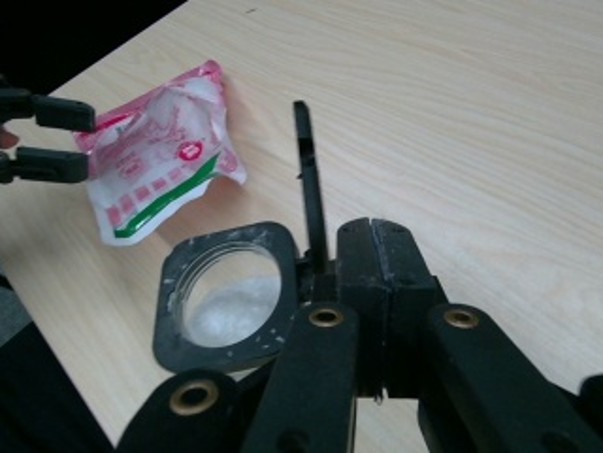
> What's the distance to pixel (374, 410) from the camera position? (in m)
0.233 m
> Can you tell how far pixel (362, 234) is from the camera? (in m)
0.110 m
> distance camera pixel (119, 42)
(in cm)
63.0 cm
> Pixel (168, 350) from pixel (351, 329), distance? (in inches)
5.8 in
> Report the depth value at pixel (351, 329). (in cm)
7.0 cm
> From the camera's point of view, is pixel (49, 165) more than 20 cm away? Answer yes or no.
yes
